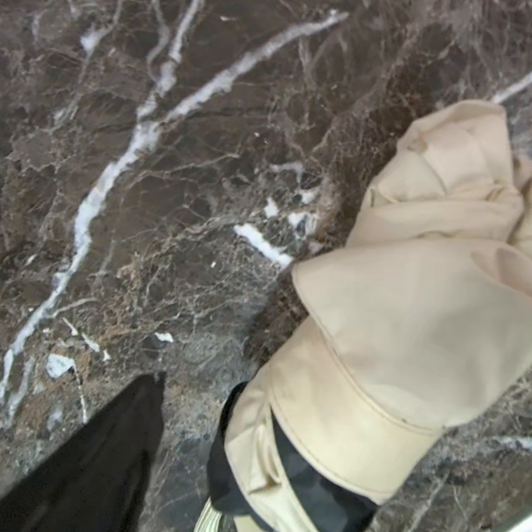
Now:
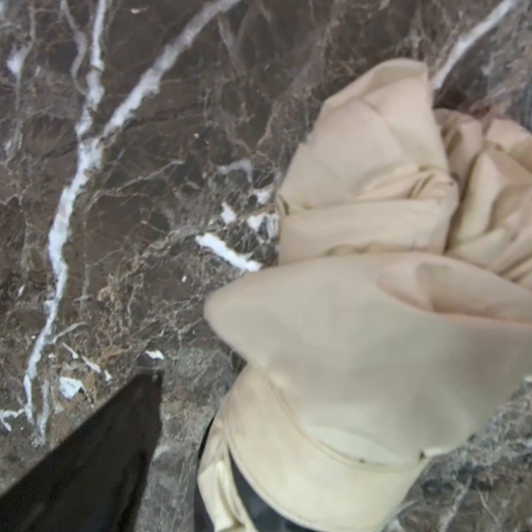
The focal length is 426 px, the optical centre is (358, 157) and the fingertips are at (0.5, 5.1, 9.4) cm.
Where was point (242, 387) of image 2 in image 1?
[288, 358]
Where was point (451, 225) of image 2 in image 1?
[515, 226]
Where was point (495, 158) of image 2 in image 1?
out of view
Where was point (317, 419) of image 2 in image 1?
[380, 378]
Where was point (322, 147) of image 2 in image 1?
[429, 154]
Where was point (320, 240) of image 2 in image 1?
[411, 226]
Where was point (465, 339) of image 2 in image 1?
[519, 314]
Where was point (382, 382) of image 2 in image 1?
[448, 345]
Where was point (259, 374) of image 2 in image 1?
[318, 342]
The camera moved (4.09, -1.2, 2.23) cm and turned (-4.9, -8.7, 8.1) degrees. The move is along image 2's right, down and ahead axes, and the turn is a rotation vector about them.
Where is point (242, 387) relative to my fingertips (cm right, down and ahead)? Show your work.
Same point in image 1: (288, 358)
Lens distortion: small
Without the rotation = (288, 358) rotated by (4.9, 8.7, -8.1) degrees = (380, 317)
Parallax in x = 380 - 242 = 138 px
Pixels from centre = 380 - 358 = 22 px
Depth = (focal length * move right - pixels from centre * move ahead) / parallax = (426 * 4.09 - 22 * 2.23) / 138 = (1742.34 - 49.06) / 138 = 1693.28 / 138 = 12.3 cm
Right of the camera ≈ -3.3 cm
Down from the camera ≈ 6.3 cm
From the fingertips = (right, down, depth) - fingertips = (-3.3, 6.3, 12.3) - (0.5, 5.1, 9.4) = (-3.8, 1.2, 2.9) cm
If I closed now, would that point be between the fingertips? no
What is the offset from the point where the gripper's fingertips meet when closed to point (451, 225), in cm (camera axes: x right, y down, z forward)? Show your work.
Same point in image 1: (515, 226)
Lens distortion: small
Without the rotation = (515, 226) rotated by (4.9, 8.7, -8.1) degrees = (598, 164)
Parallax in x = 598 - 451 = 147 px
Pixels from centre = 598 - 358 = 240 px
Depth = (focal length * move right - pixels from centre * move ahead) / parallax = (426 * 4.09 - 240 * 2.23) / 147 = (1742.34 - 535.2) / 147 = 1207.14 / 147 = 8.2 cm
Right of the camera = (x - centre x) * depth / focal length = (451 - 358) * 8.2 / 426 = 1.8 cm
Down from the camera = (y - centre y) * depth / focal length = (225 - 157) * 8.2 / 426 = 1.3 cm
From the fingertips = (right, down, depth) - fingertips = (1.8, 1.3, 8.2) - (0.5, 5.1, 9.4) = (1.3, -3.8, -1.2) cm
If I closed now, would that point be between the fingertips? no
